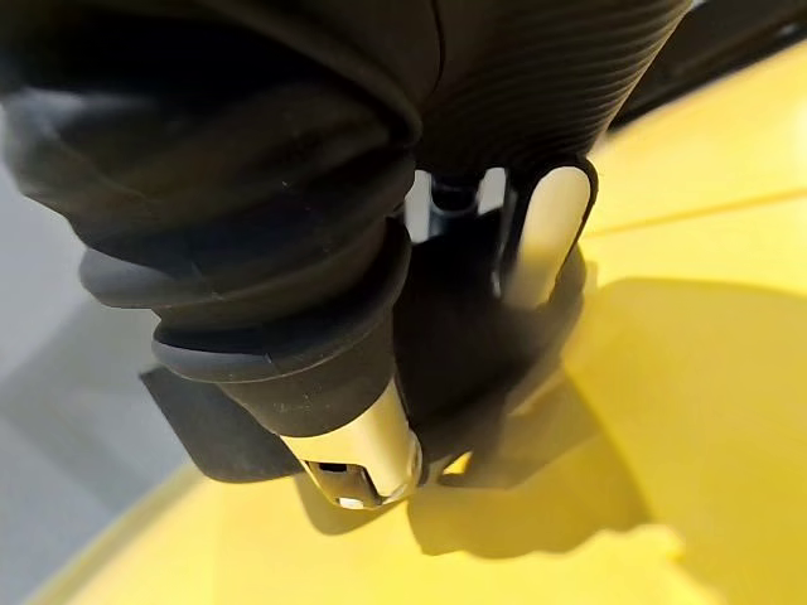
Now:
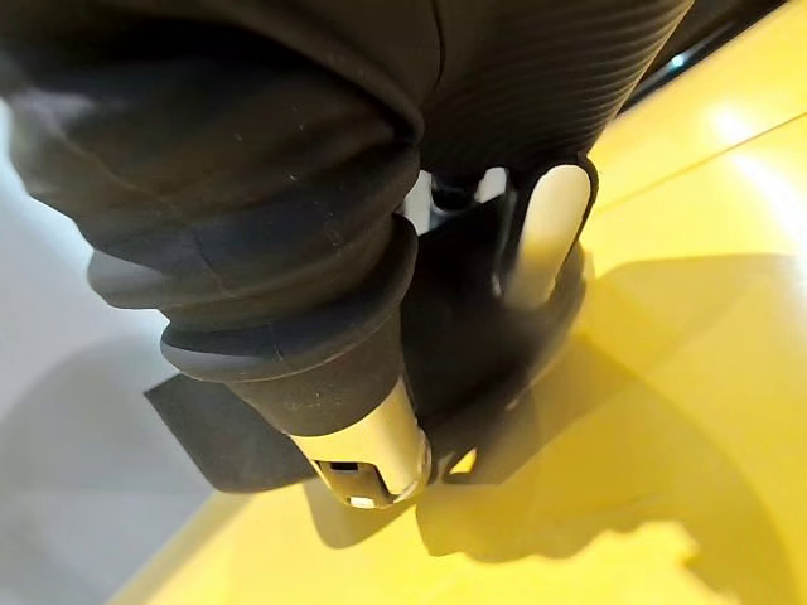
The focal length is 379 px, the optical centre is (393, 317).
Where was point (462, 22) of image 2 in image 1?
on the gripper
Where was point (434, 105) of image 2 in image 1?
on the gripper
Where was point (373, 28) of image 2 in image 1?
on the gripper
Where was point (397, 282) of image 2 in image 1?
on the gripper
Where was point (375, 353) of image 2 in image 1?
on the gripper
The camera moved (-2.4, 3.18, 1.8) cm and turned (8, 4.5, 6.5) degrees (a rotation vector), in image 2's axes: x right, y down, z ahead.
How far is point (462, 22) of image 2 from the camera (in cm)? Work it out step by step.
Match in image 1: it moves with the camera, so can't triangulate
Depth by eye ≈ 5.1 cm
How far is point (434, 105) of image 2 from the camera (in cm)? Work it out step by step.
Match in image 1: it moves with the camera, so can't triangulate
Depth by eye ≈ 6.6 cm
